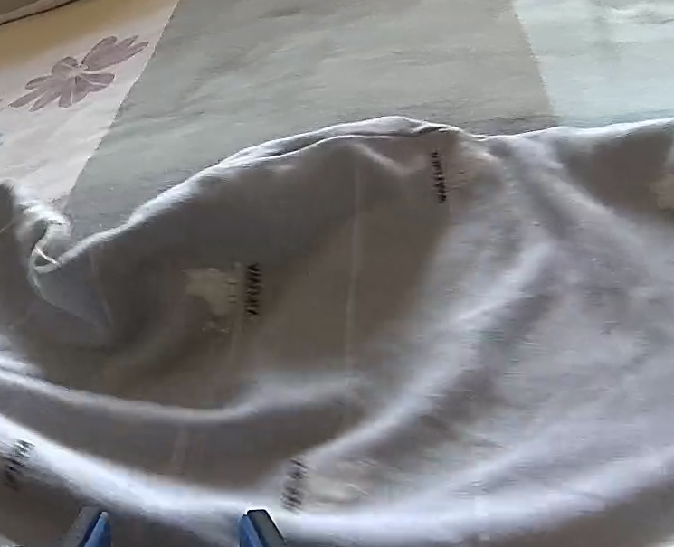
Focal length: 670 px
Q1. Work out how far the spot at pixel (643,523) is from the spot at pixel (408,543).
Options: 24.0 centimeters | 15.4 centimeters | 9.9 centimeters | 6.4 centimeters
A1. 6.4 centimeters

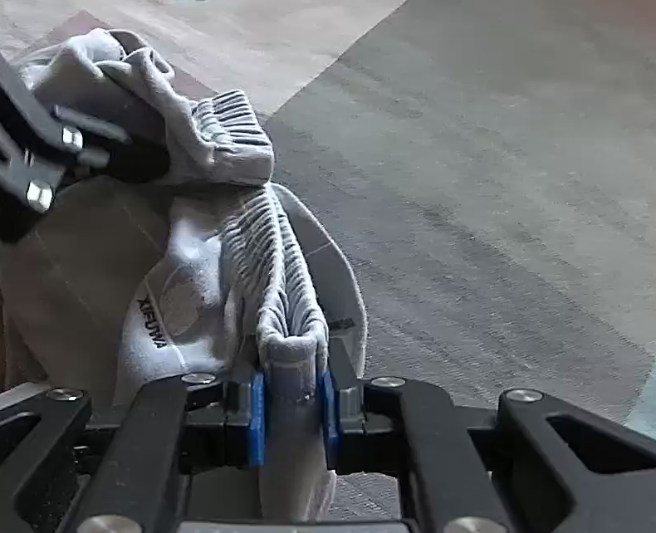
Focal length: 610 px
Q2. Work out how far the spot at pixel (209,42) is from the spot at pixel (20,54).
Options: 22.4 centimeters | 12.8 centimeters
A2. 12.8 centimeters

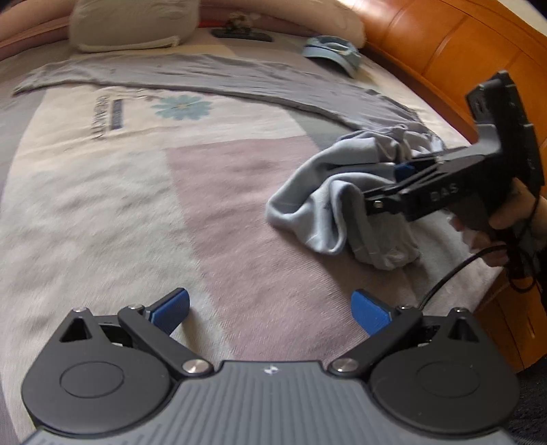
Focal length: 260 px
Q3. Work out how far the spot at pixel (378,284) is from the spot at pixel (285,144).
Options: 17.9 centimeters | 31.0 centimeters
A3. 17.9 centimeters

